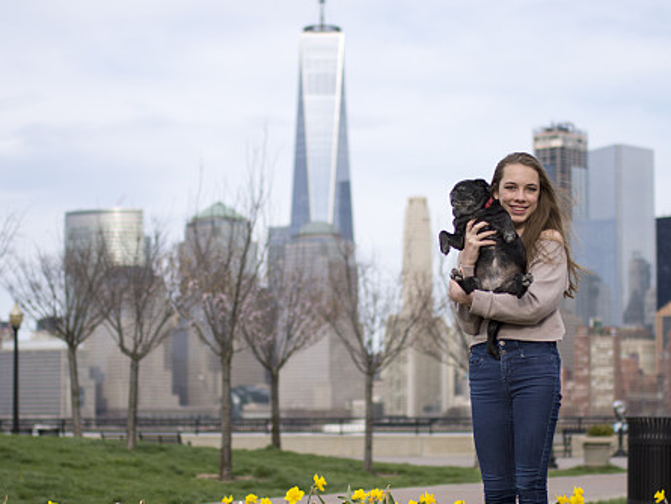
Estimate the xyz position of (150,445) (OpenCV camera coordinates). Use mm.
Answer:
(-3925, 4102, 22461)

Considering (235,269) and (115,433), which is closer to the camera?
(235,269)

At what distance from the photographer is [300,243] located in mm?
47595

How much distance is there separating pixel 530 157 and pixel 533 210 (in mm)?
244

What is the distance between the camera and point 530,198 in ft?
16.0

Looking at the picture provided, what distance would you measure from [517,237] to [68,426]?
50.3 m

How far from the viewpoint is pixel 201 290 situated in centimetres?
2420

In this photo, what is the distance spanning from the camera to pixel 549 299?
4.58 meters

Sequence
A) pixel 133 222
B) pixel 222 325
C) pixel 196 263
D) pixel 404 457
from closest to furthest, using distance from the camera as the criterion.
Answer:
pixel 222 325 < pixel 196 263 < pixel 404 457 < pixel 133 222

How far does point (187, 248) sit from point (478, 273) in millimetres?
26809

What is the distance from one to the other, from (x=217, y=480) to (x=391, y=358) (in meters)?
10.6

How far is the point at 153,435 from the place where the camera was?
37718 millimetres

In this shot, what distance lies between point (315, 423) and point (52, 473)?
31296 mm

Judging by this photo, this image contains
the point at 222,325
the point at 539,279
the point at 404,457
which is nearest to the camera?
the point at 539,279

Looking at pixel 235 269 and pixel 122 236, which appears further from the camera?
pixel 122 236

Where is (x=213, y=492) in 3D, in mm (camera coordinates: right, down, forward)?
(-1716, 3379, 14876)

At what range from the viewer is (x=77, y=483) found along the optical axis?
14.9 metres

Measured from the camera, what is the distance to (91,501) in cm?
1311

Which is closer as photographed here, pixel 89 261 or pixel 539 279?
pixel 539 279

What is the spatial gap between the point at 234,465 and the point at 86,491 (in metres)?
5.44

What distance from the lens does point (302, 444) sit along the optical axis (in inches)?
1315

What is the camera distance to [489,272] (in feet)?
15.2

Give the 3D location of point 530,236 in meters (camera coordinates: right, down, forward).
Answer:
(0.89, -0.07, 4.90)
